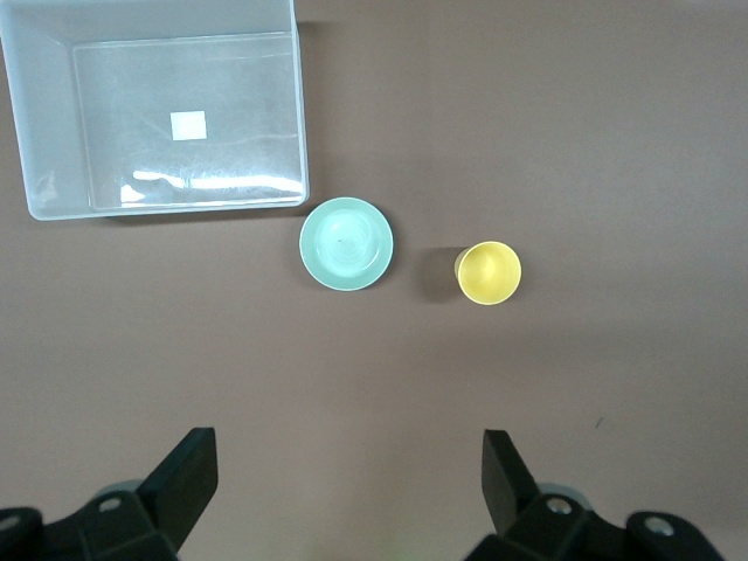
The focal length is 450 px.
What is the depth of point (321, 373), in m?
0.647
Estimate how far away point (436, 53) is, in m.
0.591
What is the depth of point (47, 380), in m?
0.641
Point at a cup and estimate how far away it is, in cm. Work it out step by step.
Position in the image: (489, 268)
Endpoints: (460, 283), (519, 262)
Size in pixels = sqrt((519 - 460)^2 + (283 - 262)^2) = 63 px
True size: about 7.6 cm
Distance = focal length * true size / size in pixels = 450 * 7.6 / 63 = 54.3 cm
